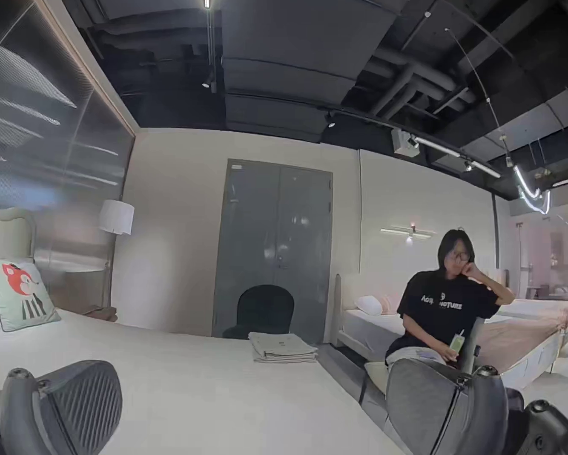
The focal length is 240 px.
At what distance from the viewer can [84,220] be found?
6.327 feet

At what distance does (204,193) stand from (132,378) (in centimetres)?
261.9

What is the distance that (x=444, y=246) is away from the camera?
1168 mm

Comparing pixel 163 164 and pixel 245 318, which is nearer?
pixel 245 318

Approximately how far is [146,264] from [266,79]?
2569 mm

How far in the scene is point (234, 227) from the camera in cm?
299.4

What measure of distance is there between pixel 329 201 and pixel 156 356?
288.2 cm

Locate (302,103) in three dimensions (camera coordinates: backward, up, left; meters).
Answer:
(-2.562, 1.424, -0.234)

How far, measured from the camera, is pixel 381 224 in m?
3.395

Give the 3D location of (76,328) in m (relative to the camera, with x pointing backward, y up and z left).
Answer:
(-0.869, -0.521, 1.079)

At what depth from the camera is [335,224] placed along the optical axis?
3.270 meters

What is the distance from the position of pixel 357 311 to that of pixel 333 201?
1.487 metres

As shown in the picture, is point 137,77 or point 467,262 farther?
point 137,77

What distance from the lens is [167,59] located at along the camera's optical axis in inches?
105.85

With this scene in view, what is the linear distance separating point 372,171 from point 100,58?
4.488 meters

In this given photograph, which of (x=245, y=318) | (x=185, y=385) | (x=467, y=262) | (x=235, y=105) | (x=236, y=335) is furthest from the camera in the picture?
(x=235, y=105)

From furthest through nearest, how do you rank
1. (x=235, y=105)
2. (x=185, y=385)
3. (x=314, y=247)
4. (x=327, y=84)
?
(x=314, y=247) → (x=235, y=105) → (x=327, y=84) → (x=185, y=385)

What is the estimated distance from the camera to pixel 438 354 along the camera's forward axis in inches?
33.41

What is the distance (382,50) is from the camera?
237.3 cm

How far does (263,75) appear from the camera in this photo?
84.91 inches

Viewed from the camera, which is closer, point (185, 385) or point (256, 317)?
point (185, 385)

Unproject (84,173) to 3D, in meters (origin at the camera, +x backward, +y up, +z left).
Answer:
(-1.855, 0.595, 1.990)

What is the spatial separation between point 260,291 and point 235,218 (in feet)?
4.002
